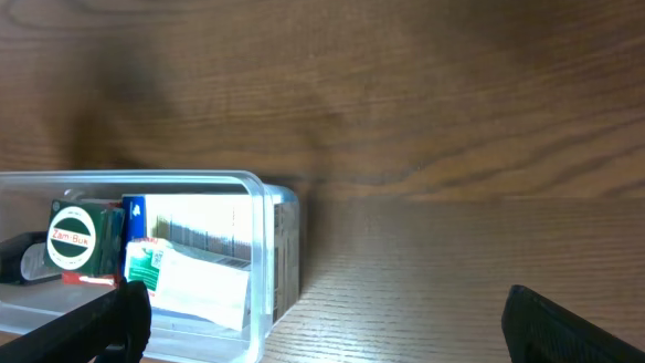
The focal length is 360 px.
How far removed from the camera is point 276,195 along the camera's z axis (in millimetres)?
263

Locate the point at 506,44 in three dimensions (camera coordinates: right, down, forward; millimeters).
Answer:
(145, -108, 280)

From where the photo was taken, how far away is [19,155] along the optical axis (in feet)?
1.45

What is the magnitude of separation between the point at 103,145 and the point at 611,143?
0.48m

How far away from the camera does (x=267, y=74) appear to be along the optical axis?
34.2 cm

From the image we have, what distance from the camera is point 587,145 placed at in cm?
26.0

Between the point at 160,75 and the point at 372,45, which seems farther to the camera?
the point at 160,75

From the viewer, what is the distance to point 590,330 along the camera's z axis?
0.07 metres

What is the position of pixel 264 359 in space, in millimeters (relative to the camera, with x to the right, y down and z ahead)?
(-54, 165, 333)

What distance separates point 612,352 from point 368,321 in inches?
10.22

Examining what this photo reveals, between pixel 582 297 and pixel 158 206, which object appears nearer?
pixel 582 297

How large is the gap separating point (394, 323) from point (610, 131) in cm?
21.9

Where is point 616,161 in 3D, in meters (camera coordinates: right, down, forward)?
(0.213, -0.015, 0.254)

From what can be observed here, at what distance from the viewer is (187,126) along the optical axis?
36.8cm

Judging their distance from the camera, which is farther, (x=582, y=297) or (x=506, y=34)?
(x=506, y=34)

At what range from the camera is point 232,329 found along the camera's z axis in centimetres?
28.1

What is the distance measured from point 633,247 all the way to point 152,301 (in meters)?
0.37

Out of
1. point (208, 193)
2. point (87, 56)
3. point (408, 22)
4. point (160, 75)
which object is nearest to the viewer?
point (408, 22)

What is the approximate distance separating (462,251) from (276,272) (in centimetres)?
14.7

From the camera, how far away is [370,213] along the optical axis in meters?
0.31

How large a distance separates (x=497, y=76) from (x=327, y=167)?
0.16 metres

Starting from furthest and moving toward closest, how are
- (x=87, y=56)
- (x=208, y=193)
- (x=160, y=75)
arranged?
(x=87, y=56) → (x=160, y=75) → (x=208, y=193)

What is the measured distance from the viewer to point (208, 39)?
0.36m
